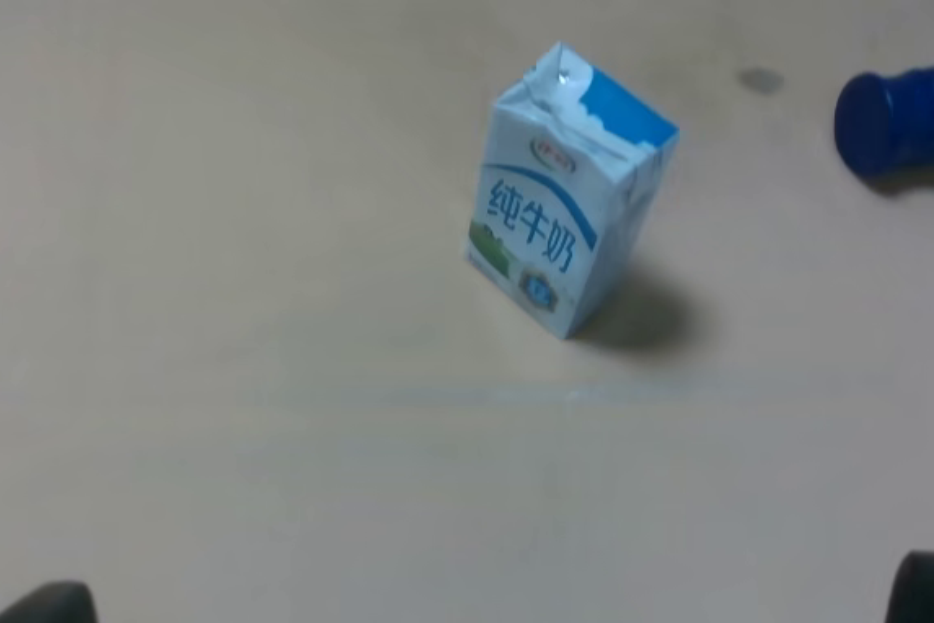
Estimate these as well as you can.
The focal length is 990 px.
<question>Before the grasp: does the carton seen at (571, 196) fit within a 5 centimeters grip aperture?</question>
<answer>no</answer>
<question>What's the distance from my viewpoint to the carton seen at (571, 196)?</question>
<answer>15.2 inches</answer>
